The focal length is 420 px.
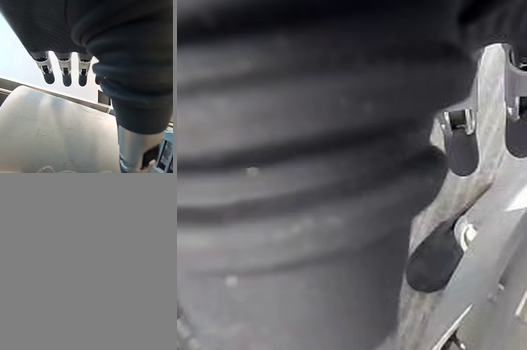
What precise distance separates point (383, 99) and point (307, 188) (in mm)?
16

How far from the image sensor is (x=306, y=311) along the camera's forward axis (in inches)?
2.47

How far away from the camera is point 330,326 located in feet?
0.210

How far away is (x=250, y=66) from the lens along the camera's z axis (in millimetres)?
51

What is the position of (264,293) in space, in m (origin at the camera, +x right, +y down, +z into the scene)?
(-0.012, 0.017, 0.062)

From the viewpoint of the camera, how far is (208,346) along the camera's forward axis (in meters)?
0.067

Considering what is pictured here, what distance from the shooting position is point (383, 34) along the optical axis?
0.182 ft

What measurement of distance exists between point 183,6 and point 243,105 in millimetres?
11

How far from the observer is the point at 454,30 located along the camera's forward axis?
0.203 ft

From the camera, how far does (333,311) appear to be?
0.208 ft

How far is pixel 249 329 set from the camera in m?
0.064

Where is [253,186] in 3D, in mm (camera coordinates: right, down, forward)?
(-12, 2, 57)

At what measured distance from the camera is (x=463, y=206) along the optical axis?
0.599m

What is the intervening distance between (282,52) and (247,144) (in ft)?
0.039

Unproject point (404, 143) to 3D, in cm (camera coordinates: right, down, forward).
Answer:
(0.8, -0.5, 6.2)
